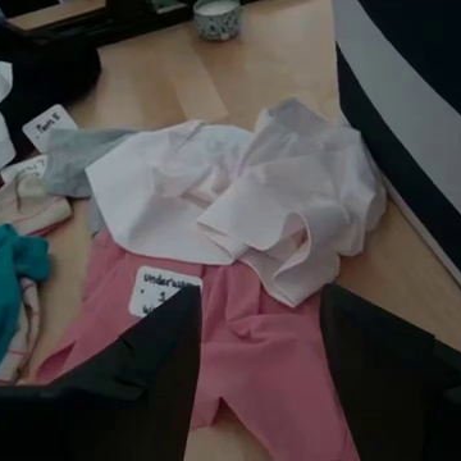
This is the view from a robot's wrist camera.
1. what in-plane offset gets the end effector aligned with the pink garment @ 264,369 in the wrist cam view
Answer in cm. Roughly is fine.
Jog 1 centimetre right and 10 centimetres down.
2. Approach-axis distance from fingertips to the cloth @ 219,194, please. Answer in cm. Roughly is fine.
The cloth @ 219,194 is 20 centimetres ahead.
3. How far does the pink garment @ 264,369 lie from the point of view of this shot in cm? Roughly is fine.
I'd say 23 centimetres.
4. Where's the cloth @ 219,194 relative to the claw, left or right?
My answer: left.
